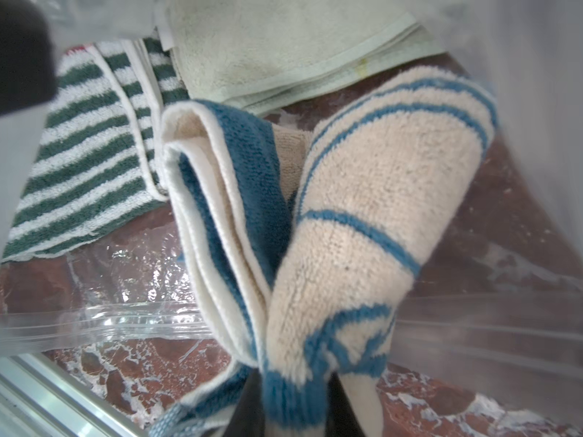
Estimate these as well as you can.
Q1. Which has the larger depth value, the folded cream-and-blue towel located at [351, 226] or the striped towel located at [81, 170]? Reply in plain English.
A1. As for the folded cream-and-blue towel located at [351, 226] and the striped towel located at [81, 170], the farther away is the striped towel.

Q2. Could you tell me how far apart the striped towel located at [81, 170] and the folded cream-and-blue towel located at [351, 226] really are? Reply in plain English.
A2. The striped towel located at [81, 170] and the folded cream-and-blue towel located at [351, 226] are 21.5 centimetres apart.

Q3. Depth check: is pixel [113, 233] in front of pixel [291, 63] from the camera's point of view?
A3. no

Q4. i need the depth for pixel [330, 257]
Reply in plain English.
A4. In camera coordinates, pixel [330, 257] has a depth of 6.9 centimetres.

